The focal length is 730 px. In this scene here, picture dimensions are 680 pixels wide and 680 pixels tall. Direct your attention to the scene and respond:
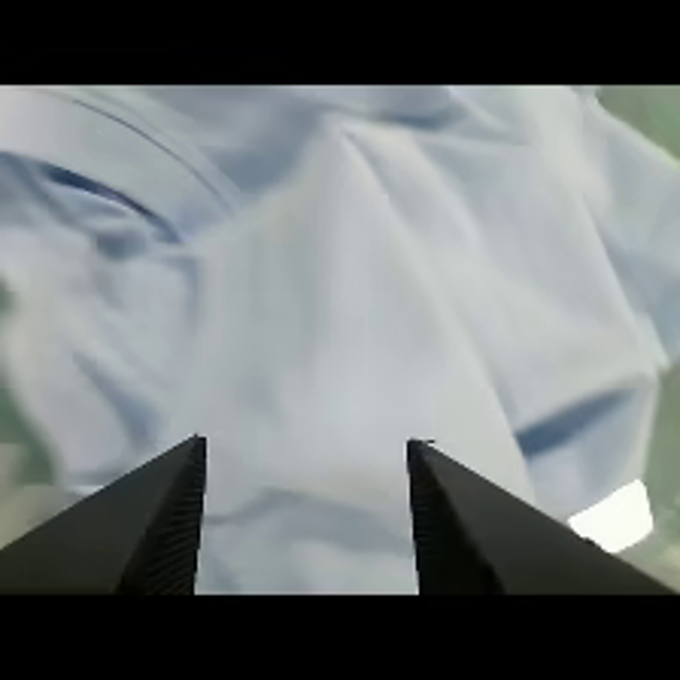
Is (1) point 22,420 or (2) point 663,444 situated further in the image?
(2) point 663,444

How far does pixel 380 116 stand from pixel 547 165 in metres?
0.09

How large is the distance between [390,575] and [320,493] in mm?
51

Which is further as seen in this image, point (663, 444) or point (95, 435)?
point (663, 444)

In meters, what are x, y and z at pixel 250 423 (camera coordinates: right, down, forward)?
(-0.027, 0.029, 0.297)

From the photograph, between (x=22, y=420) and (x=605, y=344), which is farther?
(x=605, y=344)

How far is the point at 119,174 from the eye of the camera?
0.883 feet

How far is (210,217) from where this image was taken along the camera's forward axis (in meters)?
0.28

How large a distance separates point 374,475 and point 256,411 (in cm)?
6.2

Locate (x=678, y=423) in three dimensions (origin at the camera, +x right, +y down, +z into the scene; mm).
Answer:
(193, 38, 388)

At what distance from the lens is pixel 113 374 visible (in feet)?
0.90

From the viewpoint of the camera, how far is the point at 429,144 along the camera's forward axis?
1.047 feet

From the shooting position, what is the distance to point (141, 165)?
0.891ft

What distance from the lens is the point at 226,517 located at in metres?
0.29

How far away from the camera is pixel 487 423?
0.34 meters

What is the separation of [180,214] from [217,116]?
40 millimetres

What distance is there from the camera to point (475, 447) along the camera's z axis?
0.34m

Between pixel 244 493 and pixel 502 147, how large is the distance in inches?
7.62

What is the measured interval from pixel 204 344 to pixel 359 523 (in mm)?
104

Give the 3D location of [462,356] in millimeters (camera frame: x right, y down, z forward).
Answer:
(67, 2, 334)

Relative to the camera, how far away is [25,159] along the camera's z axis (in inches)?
10.09
